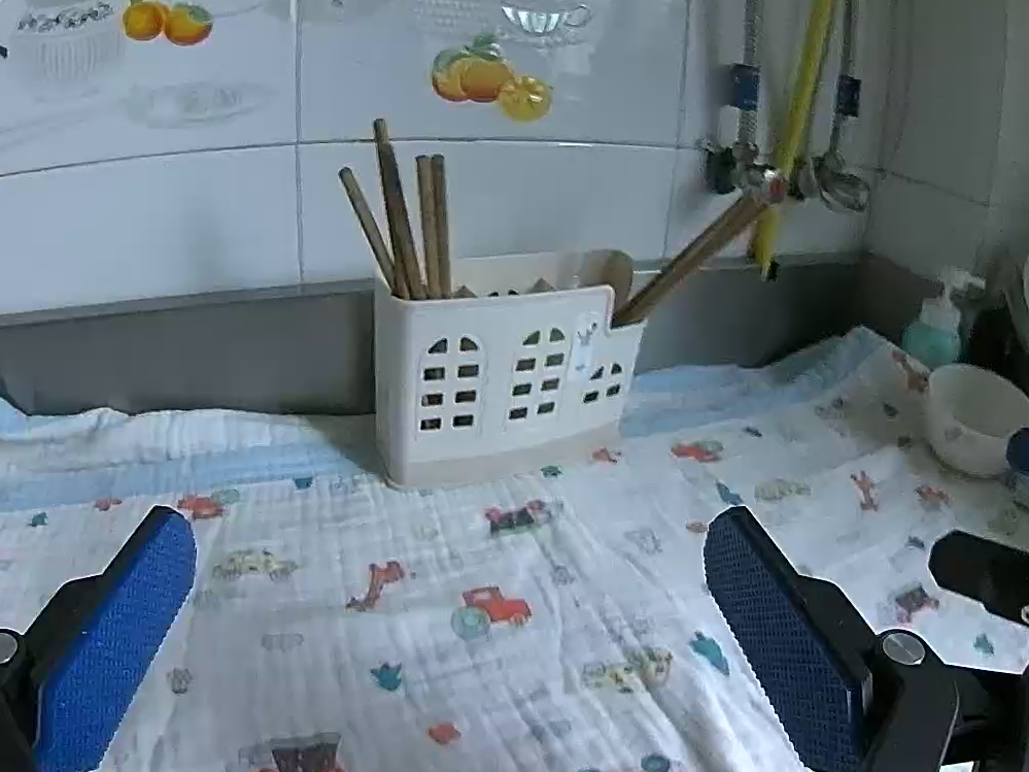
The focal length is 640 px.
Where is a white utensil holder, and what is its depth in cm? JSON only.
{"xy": [486, 386], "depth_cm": 40.7}
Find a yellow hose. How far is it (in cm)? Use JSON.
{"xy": [784, 148], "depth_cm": 54.1}
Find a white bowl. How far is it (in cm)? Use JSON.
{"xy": [972, 408], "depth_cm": 45.2}
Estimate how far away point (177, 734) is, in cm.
23.5
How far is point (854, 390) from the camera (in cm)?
53.9
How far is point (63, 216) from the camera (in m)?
0.393
